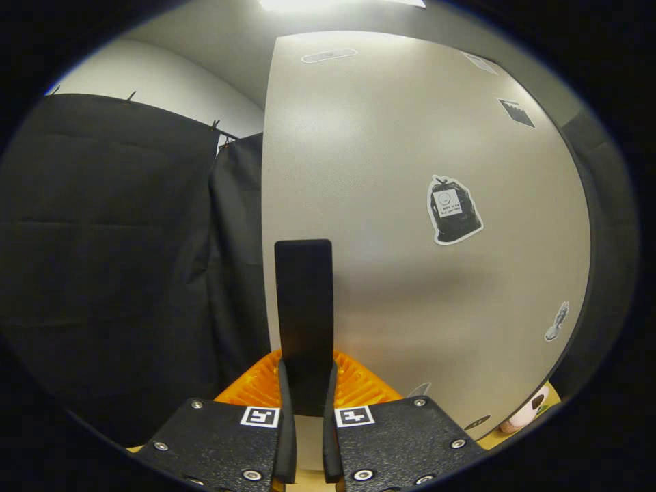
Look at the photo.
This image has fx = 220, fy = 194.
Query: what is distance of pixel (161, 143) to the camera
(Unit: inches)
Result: 18.7 in.
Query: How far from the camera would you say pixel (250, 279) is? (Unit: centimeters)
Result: 70.8 cm.
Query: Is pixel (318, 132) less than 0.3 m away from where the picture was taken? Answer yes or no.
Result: Yes.
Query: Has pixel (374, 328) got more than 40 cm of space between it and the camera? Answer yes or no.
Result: No.
